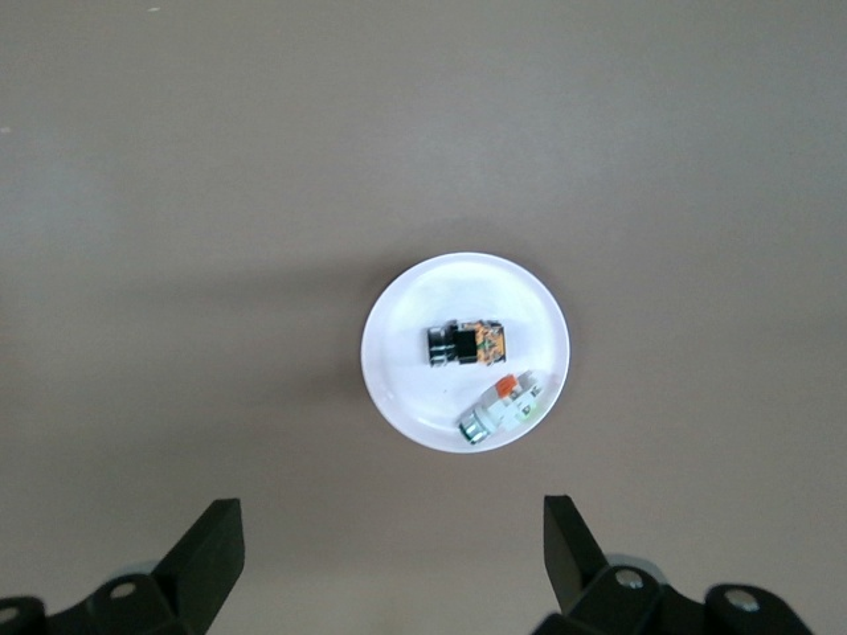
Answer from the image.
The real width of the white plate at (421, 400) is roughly 18.8 centimetres.
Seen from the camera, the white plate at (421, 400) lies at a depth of 48.1 centimetres.
